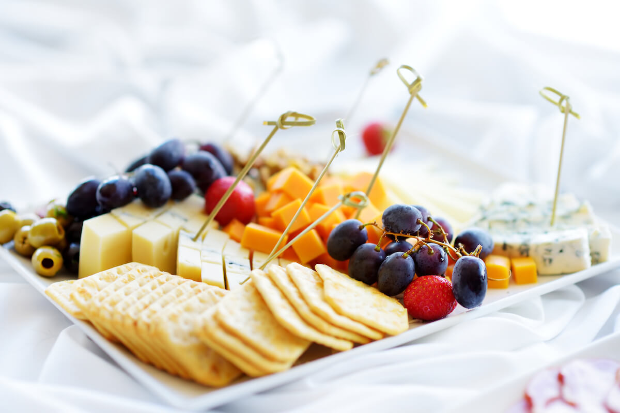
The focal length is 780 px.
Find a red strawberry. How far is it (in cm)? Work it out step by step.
Pixel: (429, 298)
Edges: (403, 300), (453, 297)
Size in the image = sqrt((453 - 403)^2 + (300 - 297)^2) = 50 px
True size ≈ 2.6 cm
Distance from the camera = focal length * true size / size in the image = 780 * 2.6 / 50 = 40.6 cm
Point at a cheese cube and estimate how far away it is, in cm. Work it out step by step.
Pixel: (103, 244)
Edges: (82, 277), (118, 220)
Size in the image = sqrt((118 - 82)^2 + (277 - 220)^2) = 67 px
True size ≈ 3.7 cm
Distance from the camera = focal length * true size / size in the image = 780 * 3.7 / 67 = 43.1 cm
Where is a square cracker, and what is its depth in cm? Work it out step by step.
Pixel: (291, 314)
Edges: (250, 275), (345, 350)
Size in the image = sqrt((345 - 250)^2 + (350 - 275)^2) = 121 px
True size ≈ 5.7 cm
Distance from the camera = focal length * true size / size in the image = 780 * 5.7 / 121 = 36.7 cm
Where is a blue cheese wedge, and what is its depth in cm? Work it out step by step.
Pixel: (536, 230)
Edges: (481, 207), (608, 250)
Size in the image = sqrt((608 - 481)^2 + (250 - 207)^2) = 134 px
True size ≈ 8.2 cm
Distance from the camera = focal length * true size / size in the image = 780 * 8.2 / 134 = 47.7 cm
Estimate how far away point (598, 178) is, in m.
0.604
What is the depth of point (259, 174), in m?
0.549
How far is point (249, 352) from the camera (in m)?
0.352
